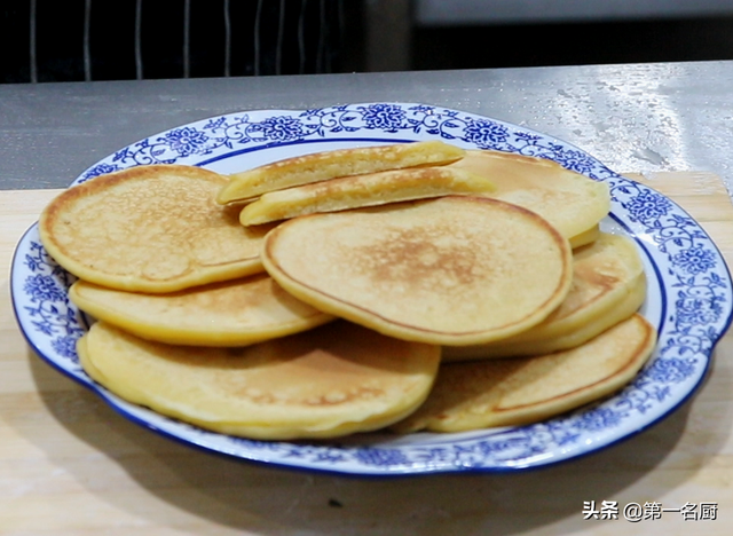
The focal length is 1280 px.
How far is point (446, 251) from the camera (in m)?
0.530
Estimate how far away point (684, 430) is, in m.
0.528
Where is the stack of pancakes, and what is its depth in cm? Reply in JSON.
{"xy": [355, 292], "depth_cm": 49.8}
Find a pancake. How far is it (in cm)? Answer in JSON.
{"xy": [269, 380], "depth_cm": 49.2}
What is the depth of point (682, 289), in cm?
56.7
